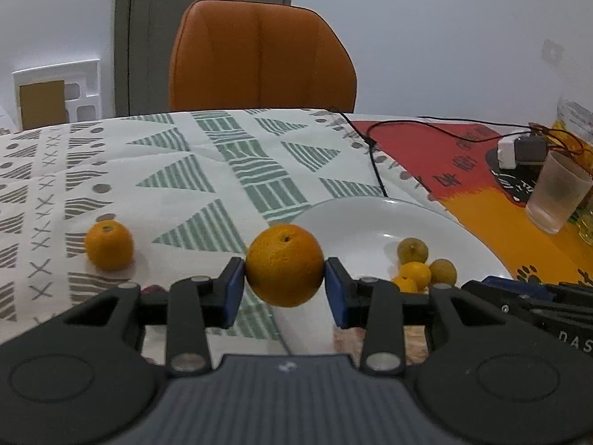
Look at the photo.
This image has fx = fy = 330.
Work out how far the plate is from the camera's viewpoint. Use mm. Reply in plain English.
Estimated at 278 mm.
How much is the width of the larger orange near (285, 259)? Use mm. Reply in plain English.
Around 33 mm, I'd say.
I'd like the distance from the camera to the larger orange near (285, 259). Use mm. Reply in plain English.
Roughly 130 mm from the viewpoint.
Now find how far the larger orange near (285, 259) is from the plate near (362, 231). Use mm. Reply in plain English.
Close to 162 mm.
